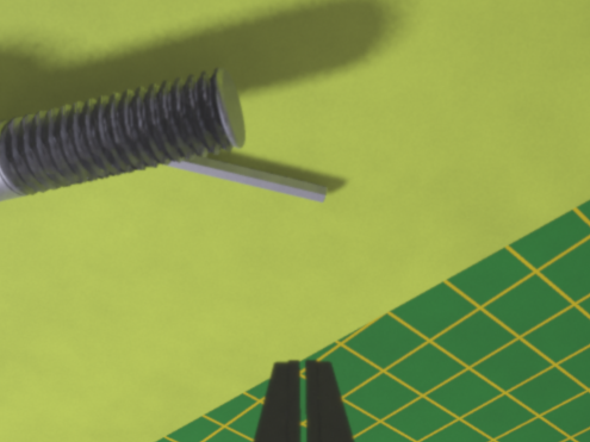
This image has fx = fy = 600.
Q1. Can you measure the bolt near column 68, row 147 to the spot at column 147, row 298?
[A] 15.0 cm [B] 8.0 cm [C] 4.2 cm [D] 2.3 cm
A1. B

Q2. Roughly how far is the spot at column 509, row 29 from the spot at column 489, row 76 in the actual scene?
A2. 1.3 cm

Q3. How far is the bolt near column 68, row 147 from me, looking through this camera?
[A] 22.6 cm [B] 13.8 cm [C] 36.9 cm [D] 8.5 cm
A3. B

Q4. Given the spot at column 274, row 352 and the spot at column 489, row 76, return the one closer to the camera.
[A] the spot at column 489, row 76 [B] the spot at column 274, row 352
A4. A

